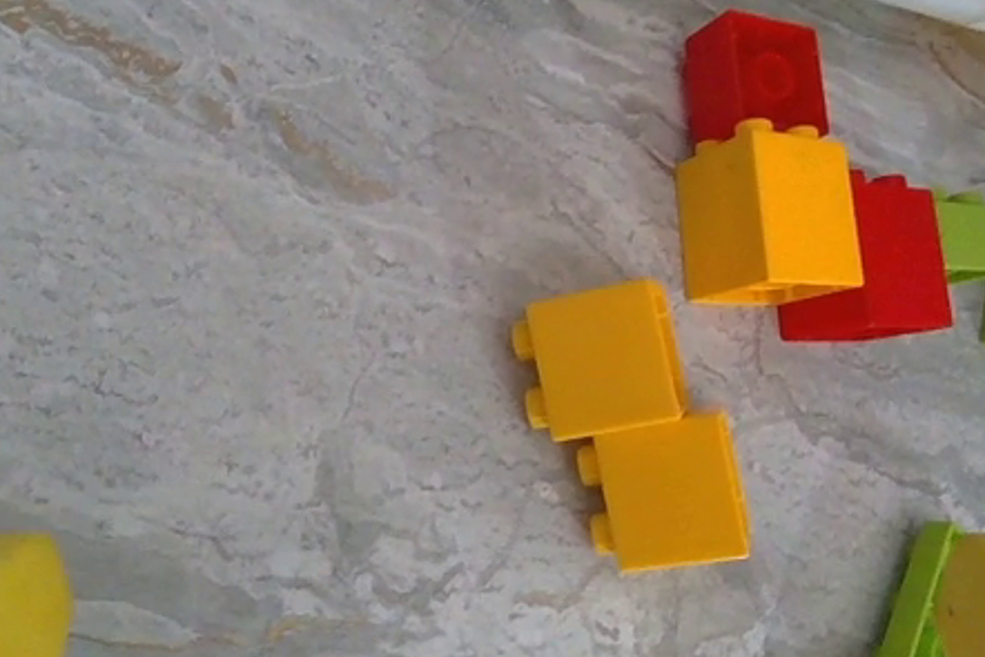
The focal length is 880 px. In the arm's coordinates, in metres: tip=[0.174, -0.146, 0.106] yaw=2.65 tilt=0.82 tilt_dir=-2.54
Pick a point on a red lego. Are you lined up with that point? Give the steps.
Red lego: at (756, 76)
Where the gripper would land if it went straight down: (291, 538)
Offset right in the picture: about 0.111 m
Offset up in the picture: about 0.116 m
Picture right, in the arm's axes = (cos(yaw), sin(yaw)) = (cos(2.65), sin(2.65)) = (-0.882, 0.472)
Picture up, in the arm's axes = (-sin(yaw), cos(yaw)) = (-0.472, -0.882)
Move = offset right * picture right + offset up * picture up = 0.111 * (-0.882, 0.472) + 0.116 * (-0.472, -0.882) = (-0.153, -0.050) m
Target = tip + move = (0.174, -0.146) + (-0.153, -0.050) = (0.021, -0.196) m
Length of the move = sqrt((-0.153)^2 + (-0.050)^2) = 0.161 m
Lined up (within 0.02 m)? 0.161 >= 0.02, so no
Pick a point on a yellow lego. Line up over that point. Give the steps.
Yellow lego: at (769, 217)
Where the gripper would land if it went straight down: (291, 538)
Offset right in the picture: about 0.104 m
Offset up in the picture: about 0.074 m
Picture right, in the arm's axes = (cos(yaw), sin(yaw)) = (cos(2.65), sin(2.65)) = (-0.882, 0.472)
Picture up, in the arm's axes = (-sin(yaw), cos(yaw)) = (-0.472, -0.882)
Move = offset right * picture right + offset up * picture up = 0.104 * (-0.882, 0.472) + 0.074 * (-0.472, -0.882) = (-0.127, -0.016) m
Target = tip + move = (0.174, -0.146) + (-0.127, -0.016) = (0.047, -0.162) m
Length of the move = sqrt((-0.127)^2 + (-0.016)^2) = 0.128 m
Already lined up (within 0.02 m)? 0.128 >= 0.02, so no
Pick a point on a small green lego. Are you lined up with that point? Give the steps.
Small green lego: at (974, 239)
Where the gripper would land if it went straight down: (291, 538)
Offset right in the picture: about 0.179 m
Offset up in the picture: about 0.077 m
Picture right, in the arm's axes = (cos(yaw), sin(yaw)) = (cos(2.65), sin(2.65)) = (-0.882, 0.472)
Picture up, in the arm's axes = (-sin(yaw), cos(yaw)) = (-0.472, -0.882)
Move = offset right * picture right + offset up * picture up = 0.179 * (-0.882, 0.472) + 0.077 * (-0.472, -0.882) = (-0.194, 0.017) m
Target = tip + move = (0.174, -0.146) + (-0.194, 0.017) = (-0.020, -0.129) m
Length of the move = sqrt((-0.194)^2 + 0.017^2) = 0.195 m
Lined up (within 0.02 m)? 0.195 >= 0.02, so no
